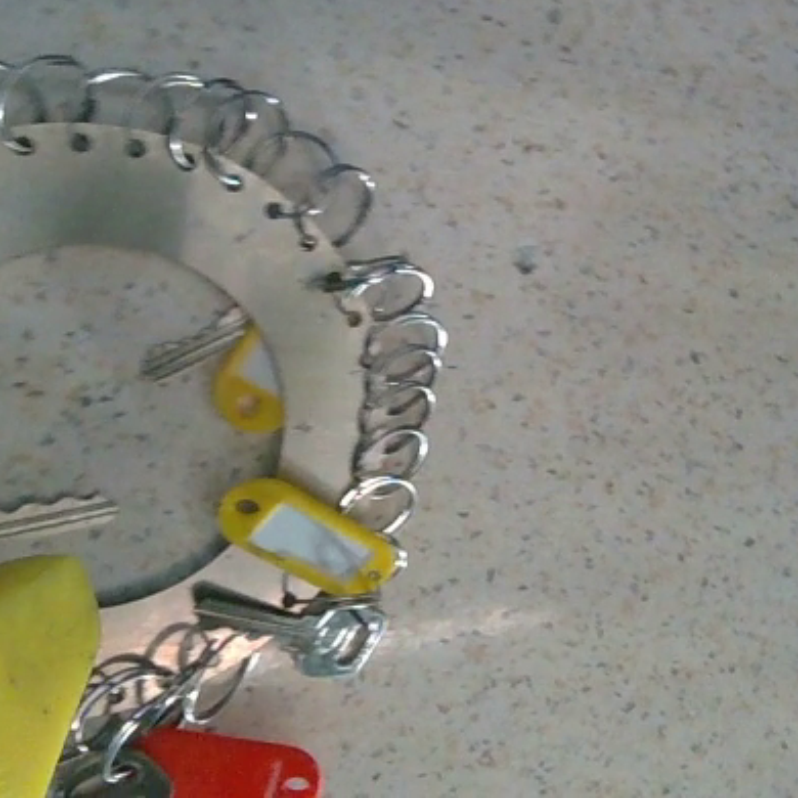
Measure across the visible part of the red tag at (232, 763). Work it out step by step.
True span ≈ 3.8 cm
Endpoints: (156, 763), (314, 763)
Apparent span = 314 − 156 = 158 px
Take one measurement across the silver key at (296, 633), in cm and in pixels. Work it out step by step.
True span ≈ 4.9 cm
Endpoints: (199, 623), (376, 642)
Apparent span = √((376 − 199)² + (642 − 623)²) = 178 px
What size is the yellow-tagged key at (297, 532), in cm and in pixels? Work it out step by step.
True span ≈ 4.7 cm
Endpoints: (226, 495), (386, 579)
Apparent span = √((386 − 226)² + (579 − 495)²) = 181 px
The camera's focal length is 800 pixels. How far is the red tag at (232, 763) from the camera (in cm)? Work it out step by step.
Distance = focal length × true span ÷ apparent span = 800 × 3.8 ÷ 158 = 19.2 cm
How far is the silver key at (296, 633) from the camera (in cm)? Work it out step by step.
Distance = focal length × true span ÷ apparent span = 800 × 4.9 ÷ 178 = 22.0 cm
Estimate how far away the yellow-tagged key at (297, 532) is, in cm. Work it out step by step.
Distance = focal length × true span ÷ apparent span = 800 × 4.7 ÷ 181 = 20.8 cm
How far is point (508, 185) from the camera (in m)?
0.23
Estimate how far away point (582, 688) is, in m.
0.26
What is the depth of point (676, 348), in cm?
26.2
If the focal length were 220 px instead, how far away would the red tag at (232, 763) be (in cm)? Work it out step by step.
Distance = focal length × true span ÷ apparent span = 220 × 3.8 ÷ 158 = 5.3 cm
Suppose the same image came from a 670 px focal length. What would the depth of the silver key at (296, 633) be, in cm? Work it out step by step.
Distance = focal length × true span ÷ apparent span = 670 × 4.9 ÷ 178 = 18.4 cm
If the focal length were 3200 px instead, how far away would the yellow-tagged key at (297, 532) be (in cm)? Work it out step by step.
Distance = focal length × true span ÷ apparent span = 3200 × 4.7 ÷ 181 = 83.1 cm
